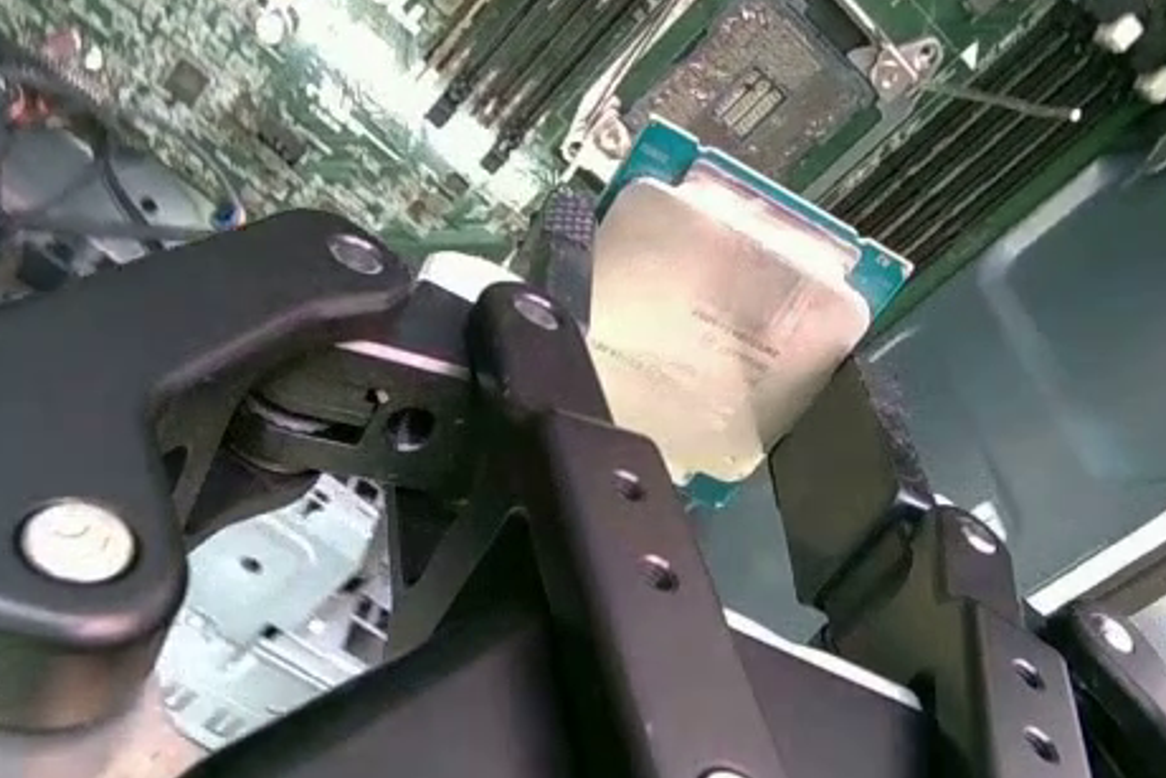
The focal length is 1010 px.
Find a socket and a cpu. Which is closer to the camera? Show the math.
Socket: at (779, 57), depth ≈ 29.6 cm
Cpu: at (721, 328), depth ≈ 14.7 cm
Depths: 14.7 < 29.6
Answer: cpu
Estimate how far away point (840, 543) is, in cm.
13.6
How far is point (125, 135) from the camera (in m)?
0.318
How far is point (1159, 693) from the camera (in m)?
0.104
